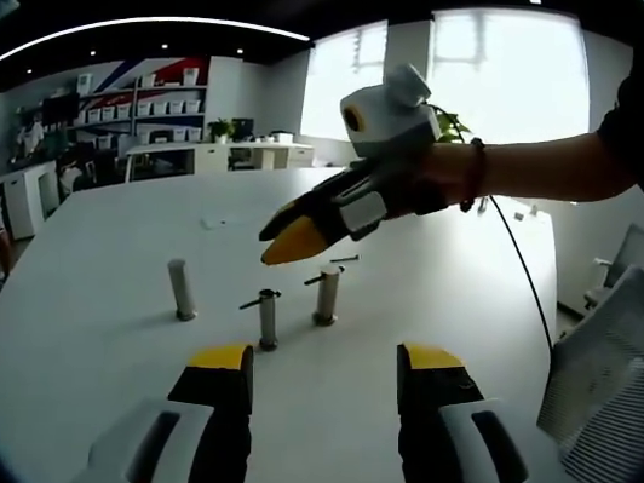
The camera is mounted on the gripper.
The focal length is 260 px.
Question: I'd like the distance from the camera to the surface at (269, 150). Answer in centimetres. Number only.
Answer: 368.4

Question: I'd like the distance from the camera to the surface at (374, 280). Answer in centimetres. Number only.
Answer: 36.6

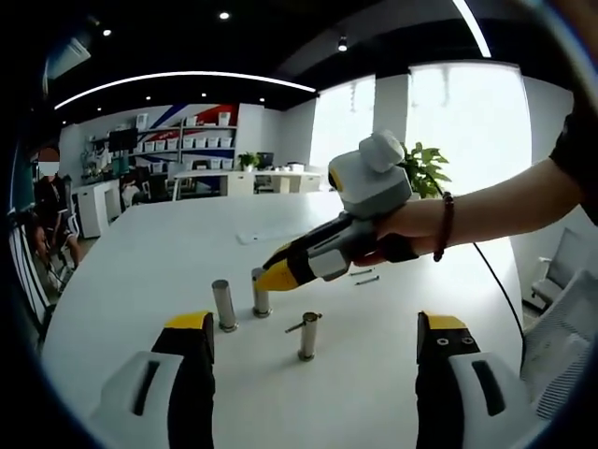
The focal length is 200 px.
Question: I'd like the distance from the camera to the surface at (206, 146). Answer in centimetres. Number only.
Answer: 438.9

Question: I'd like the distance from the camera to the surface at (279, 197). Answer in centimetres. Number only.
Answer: 100.3

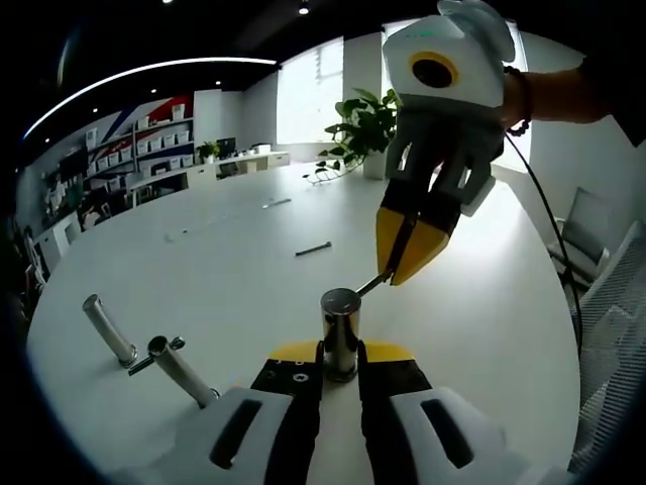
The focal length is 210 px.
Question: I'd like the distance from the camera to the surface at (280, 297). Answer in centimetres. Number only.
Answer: 19.5

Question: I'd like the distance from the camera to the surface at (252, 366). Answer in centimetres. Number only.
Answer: 12.6

